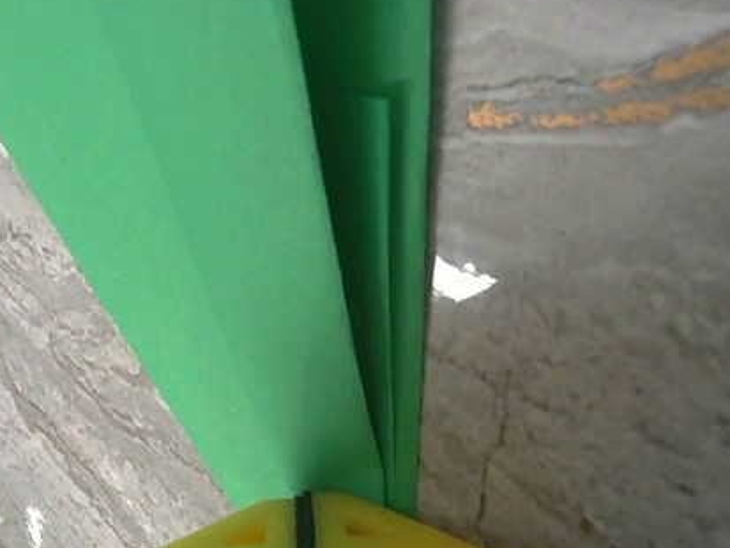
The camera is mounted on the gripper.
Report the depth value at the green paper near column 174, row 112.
8.3 cm
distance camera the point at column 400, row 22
6.4 cm
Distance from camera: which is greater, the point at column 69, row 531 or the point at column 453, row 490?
The point at column 69, row 531
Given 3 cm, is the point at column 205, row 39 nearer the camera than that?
No
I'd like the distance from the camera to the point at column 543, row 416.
7.1 cm
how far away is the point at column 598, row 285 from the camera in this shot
6.3 cm
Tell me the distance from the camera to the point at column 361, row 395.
8.2 cm
